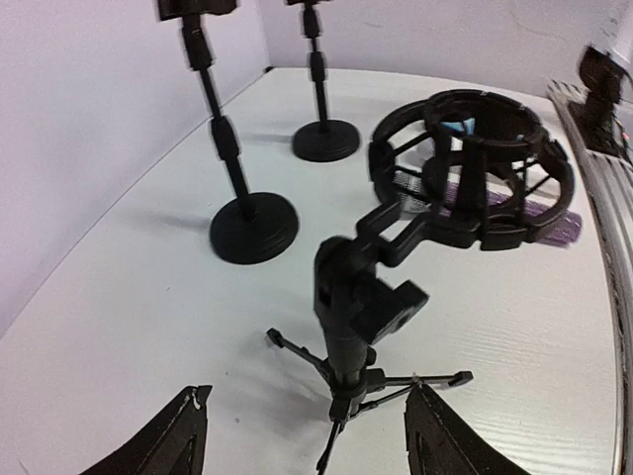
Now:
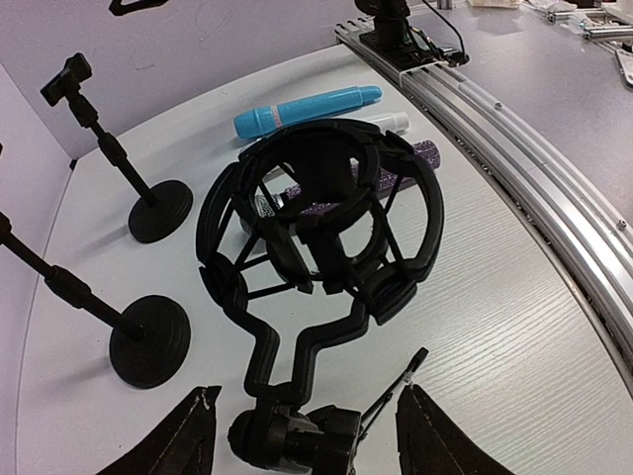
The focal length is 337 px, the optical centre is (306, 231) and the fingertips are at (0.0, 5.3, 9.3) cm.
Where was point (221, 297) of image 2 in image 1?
[374, 166]
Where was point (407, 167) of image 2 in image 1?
[558, 169]
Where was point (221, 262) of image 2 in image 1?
[387, 146]
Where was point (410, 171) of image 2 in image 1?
[558, 173]
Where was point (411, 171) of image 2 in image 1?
[559, 173]
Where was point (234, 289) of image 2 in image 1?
[388, 166]
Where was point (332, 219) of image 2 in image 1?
[492, 145]
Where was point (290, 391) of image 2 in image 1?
[388, 244]
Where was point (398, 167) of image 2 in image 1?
[551, 166]
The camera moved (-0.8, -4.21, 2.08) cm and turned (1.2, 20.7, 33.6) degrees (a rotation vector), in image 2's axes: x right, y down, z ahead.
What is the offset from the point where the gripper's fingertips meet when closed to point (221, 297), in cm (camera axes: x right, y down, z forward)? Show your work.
Match in image 1: (374, 166)
Lens distortion: small
With the camera's turn undone = (374, 166) rotated by (-1.2, -20.7, -33.6) degrees = (212, 181)
Disparity in y = 181 - 297 = -116 px
Pixels from centre = 181 - 231 = -50 px
Depth = (focal length * move down - pixels from centre * move ahead) / disparity = (337 * (-4.21) - (-50) * 2.08) / (-116) = (-1418.77 - (-104)) / (-116) = -1314.77 / (-116) = 11.3 cm
Right of the camera = (x - centre x) * depth / focal length = (221 - 306) * 11.3 / 337 = -2.9 cm
Down from the camera = (y - centre y) * depth / focal length = (297 - 231) * 11.3 / 337 = 2.2 cm
From the fingertips = (right, down, depth) - fingertips = (-2.9, 2.2, 11.3) - (0.0, 5.3, 9.3) = (-2.9, -3.1, 2.0) cm
Between the fingers? no
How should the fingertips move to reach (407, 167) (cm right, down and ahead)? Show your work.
Match in image 1: (558, 169)
Lens distortion: too large to triangulate
Estimated depth ~ 12.7 cm
Right of the camera ~ 4.0 cm
Down from the camera ~ -2.5 cm
From the fingertips = (right, down, depth) - fingertips = (4.0, -2.5, 12.7) - (0.0, 5.3, 9.3) = (4.0, -7.8, 3.4) cm
Between the fingers? no
